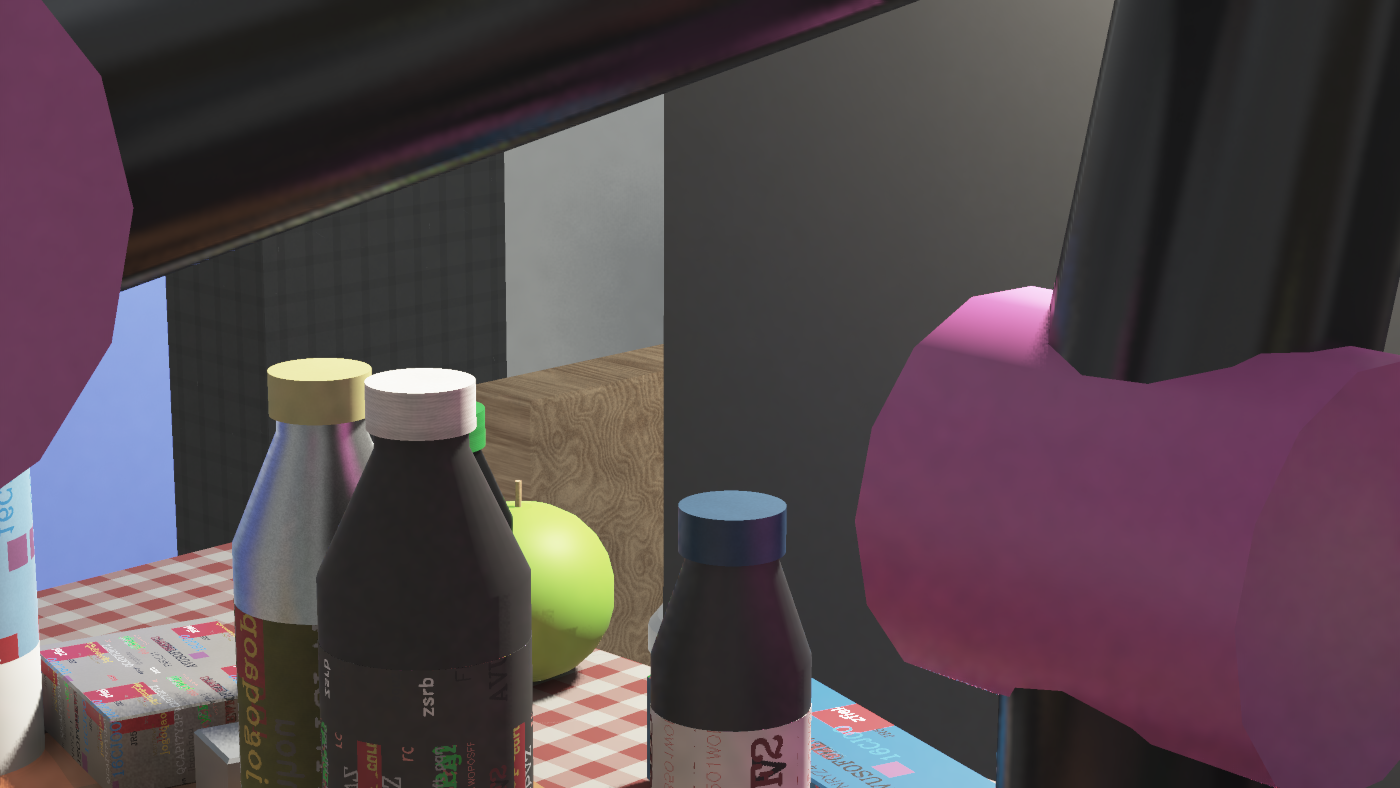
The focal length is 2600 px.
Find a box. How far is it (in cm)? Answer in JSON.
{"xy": [140, 699], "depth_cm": 89.3}
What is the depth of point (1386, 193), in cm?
61.7
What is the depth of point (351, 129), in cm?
48.2
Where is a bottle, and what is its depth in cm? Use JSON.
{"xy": [731, 654], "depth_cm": 70.7}
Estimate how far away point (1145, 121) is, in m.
0.620
